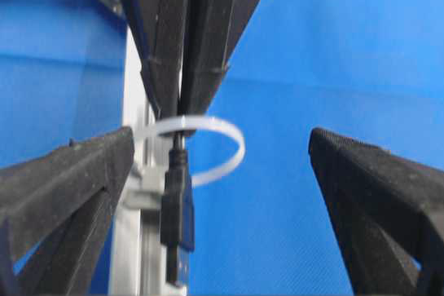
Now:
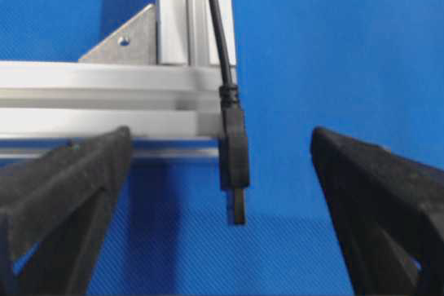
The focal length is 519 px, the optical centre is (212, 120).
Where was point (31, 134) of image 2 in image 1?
out of view
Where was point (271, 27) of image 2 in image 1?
out of view
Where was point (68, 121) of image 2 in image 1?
out of view
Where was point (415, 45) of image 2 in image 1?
out of view
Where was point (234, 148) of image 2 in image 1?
moved
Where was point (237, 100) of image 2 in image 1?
moved
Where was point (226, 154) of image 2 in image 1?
moved
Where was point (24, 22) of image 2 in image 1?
out of view
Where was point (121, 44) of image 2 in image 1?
out of view
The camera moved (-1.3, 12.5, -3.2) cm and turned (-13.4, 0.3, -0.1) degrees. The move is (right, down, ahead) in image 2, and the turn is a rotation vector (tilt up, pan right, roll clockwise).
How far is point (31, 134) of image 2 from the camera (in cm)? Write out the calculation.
Match in image 1: out of view, so can't triangulate
Estimated depth ≈ 17.4 cm
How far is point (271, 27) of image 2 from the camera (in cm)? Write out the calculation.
Match in image 1: out of view, so can't triangulate
Estimated depth ≈ 24.5 cm
